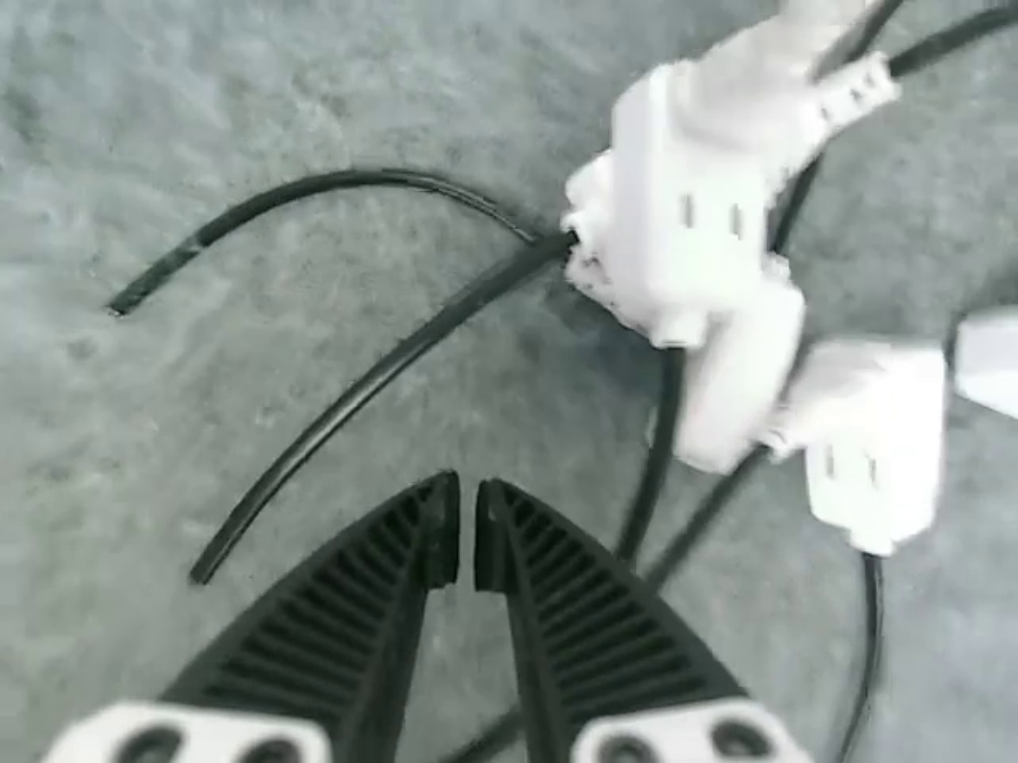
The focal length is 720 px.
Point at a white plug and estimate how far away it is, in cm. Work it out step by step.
Pixel: (864, 404)
Endpoints: (848, 535), (857, 339)
Span in the image = sqrt((857 - 848)**2 + (535 - 339)**2) = 196 px
Physical span ~ 5.2 cm
Distance from the camera = focal length * physical span / span in the image = 720 * 5.2 / 196 = 19.1 cm
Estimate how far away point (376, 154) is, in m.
0.187
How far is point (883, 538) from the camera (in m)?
0.184
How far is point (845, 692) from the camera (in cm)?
22.1
